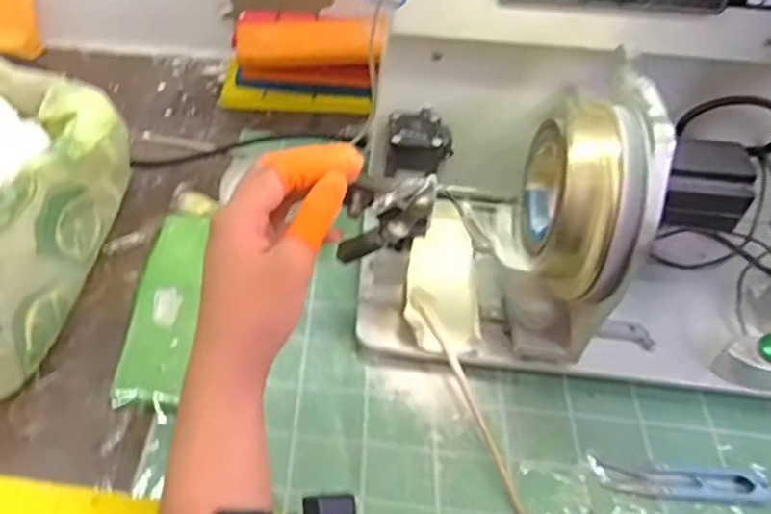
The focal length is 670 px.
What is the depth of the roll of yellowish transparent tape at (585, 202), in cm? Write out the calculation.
Edge pixels: (632, 72), (589, 304)
Real span ≈ 14.1 cm
Apparent span = √((632 − 589)² + (304 − 72)²) = 236 px
Depth = focal length × real span / apparent span = 670 × 14.1 / 236 = 40.0 cm
